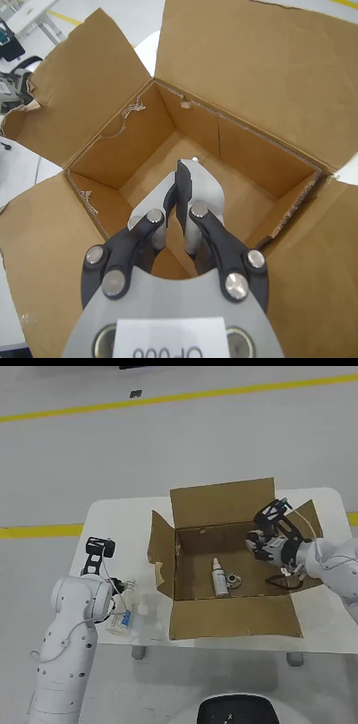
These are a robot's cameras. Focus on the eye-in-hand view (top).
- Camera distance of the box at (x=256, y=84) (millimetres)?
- 150 mm.
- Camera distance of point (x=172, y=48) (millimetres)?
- 209 mm.
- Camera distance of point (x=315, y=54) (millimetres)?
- 112 mm.
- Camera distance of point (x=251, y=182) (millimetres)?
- 325 mm.
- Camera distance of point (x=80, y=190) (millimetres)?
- 252 mm.
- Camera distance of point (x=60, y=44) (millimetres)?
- 185 mm.
